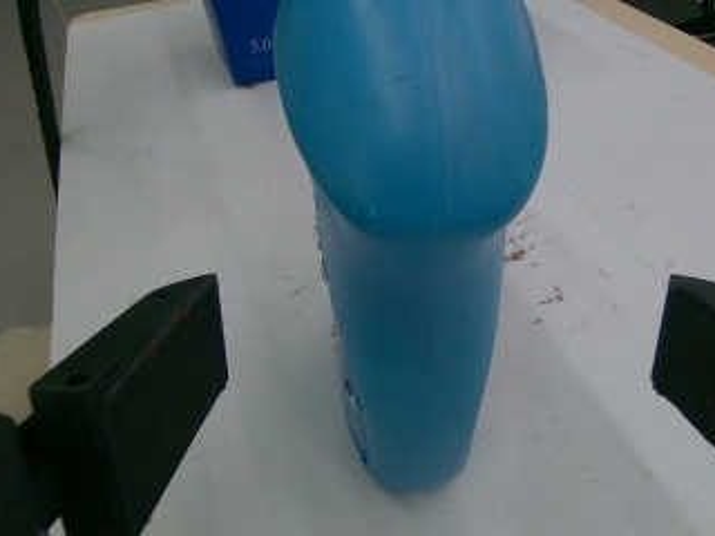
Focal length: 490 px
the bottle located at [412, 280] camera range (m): 0.10
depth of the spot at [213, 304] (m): 0.09
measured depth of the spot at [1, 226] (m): 1.22
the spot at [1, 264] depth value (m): 1.13
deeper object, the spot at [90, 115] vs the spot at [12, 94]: spot at [12, 94]
